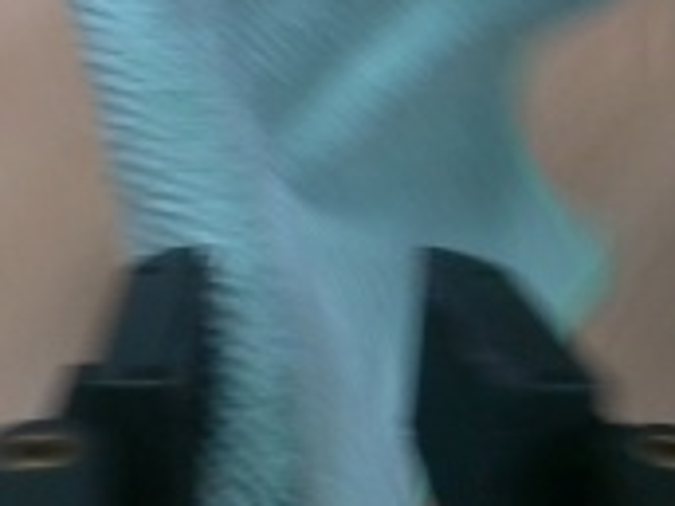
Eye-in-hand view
### Estimate the distance from the camera to pixel (284, 315). Answer in a sentence.
It's about 10.8 centimeters away.

### Estimate the distance from the camera to pixel (166, 221). Answer in a sentence.
It's about 11.4 centimeters away.

### Estimate the distance from the camera to pixel (147, 198). Answer in a sentence.
It's about 11.7 centimeters away.

### Estimate the distance from the camera to pixel (657, 1). Answer in a sentence.
It's about 34.5 centimeters away.

### Estimate the distance from the camera to pixel (166, 429). Answer in a sentence.
It's about 7.8 centimeters away.

### Estimate the distance from the camera to pixel (249, 370). Answer in a sentence.
It's about 10.0 centimeters away.

